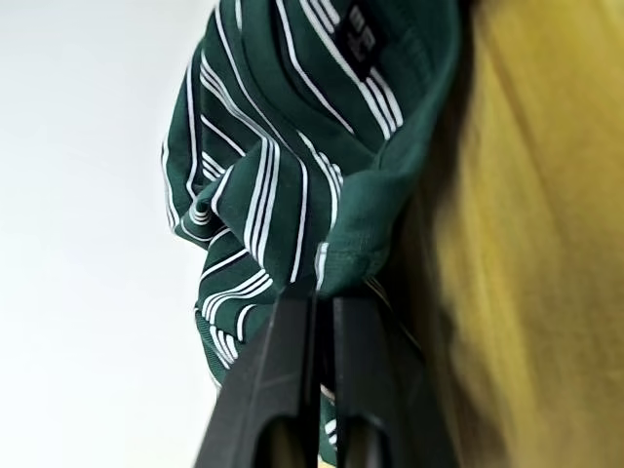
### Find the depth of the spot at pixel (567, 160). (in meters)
0.061 m or so.

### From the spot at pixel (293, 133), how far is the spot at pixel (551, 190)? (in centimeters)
Approximately 8.7 cm.

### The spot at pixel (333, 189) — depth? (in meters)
I'd say 0.113 m.

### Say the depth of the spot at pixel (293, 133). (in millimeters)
I'd say 118 mm.

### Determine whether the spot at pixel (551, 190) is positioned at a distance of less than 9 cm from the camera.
Yes

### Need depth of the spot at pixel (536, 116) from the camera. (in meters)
0.067 m or so.

